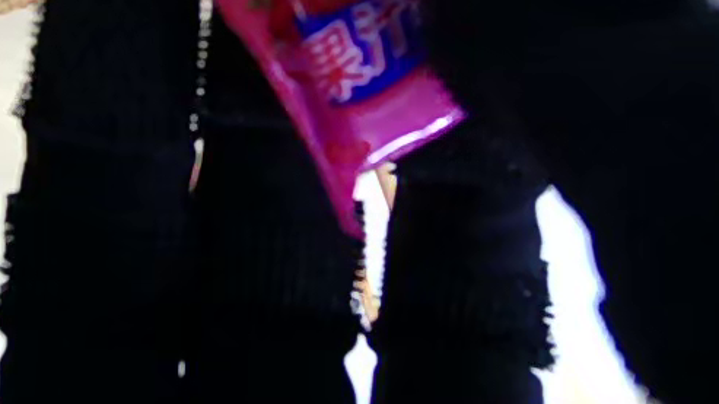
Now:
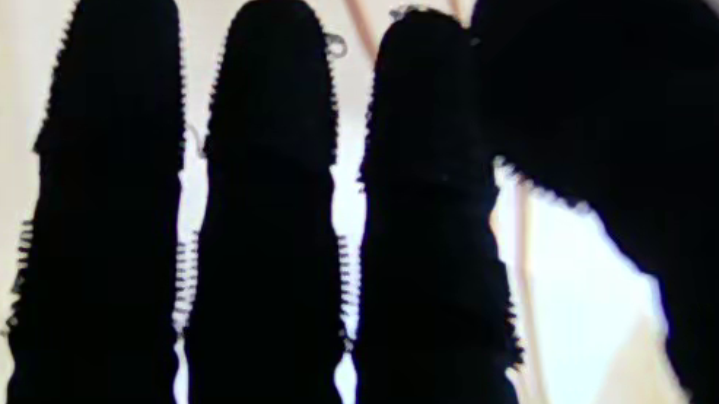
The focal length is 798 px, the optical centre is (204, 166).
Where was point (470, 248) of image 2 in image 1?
on the gripper
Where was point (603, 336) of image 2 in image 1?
out of view
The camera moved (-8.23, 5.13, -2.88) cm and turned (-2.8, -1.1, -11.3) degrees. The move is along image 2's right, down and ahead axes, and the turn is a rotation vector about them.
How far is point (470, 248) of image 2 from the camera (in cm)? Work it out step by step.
Match in image 1: it moves with the camera, so can't triangulate
Depth by eye ~ 10.7 cm
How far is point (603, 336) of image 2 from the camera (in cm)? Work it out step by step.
Match in image 1: out of view, so can't triangulate
Depth by eye ~ 50.4 cm
